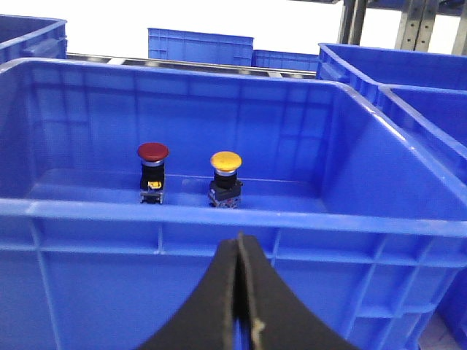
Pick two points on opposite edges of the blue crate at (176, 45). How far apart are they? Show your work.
Actual size ≈ 38.2 cm
Edges: (149, 42), (251, 52)
Size in the image = √((251 − 149)² + (52 − 42)²) = 102 px
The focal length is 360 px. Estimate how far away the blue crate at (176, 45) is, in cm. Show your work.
Distance from the camera = focal length × actual size ÷ size in the image = 360 × 38.2 ÷ 102 = 134.8 cm
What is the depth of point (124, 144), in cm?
49.9
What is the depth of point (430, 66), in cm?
76.7
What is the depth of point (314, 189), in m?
0.522
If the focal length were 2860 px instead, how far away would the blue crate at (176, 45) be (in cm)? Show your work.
Distance from the camera = focal length × actual size ÷ size in the image = 2860 × 38.2 ÷ 102 = 1071.1 cm
